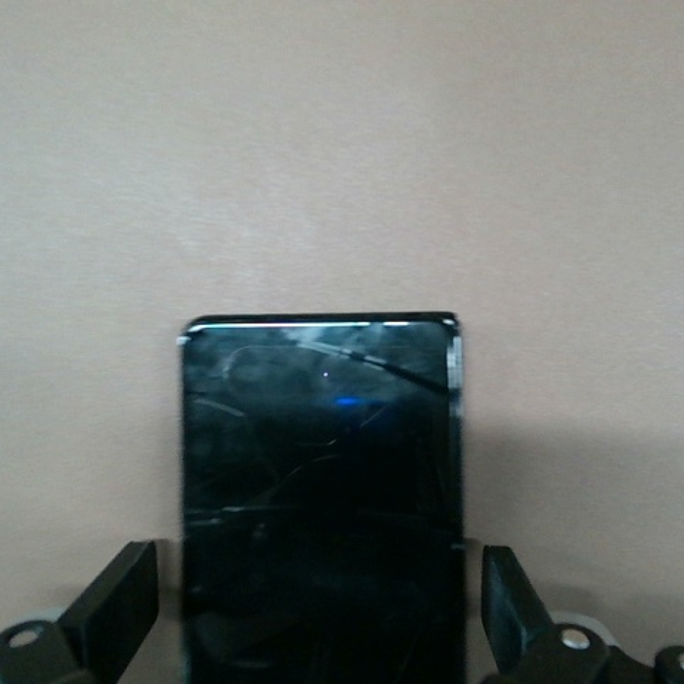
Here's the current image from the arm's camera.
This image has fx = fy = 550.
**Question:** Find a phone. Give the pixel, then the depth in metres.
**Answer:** (318, 472), 0.14 metres

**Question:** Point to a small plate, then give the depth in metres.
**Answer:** This image doesn't seem to have a small plate in it.

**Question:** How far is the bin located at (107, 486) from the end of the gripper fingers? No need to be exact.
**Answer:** I can't tell, because I don't see any bin.

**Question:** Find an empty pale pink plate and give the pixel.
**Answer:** I don't see the empty pale pink plate anywhere in the frame.

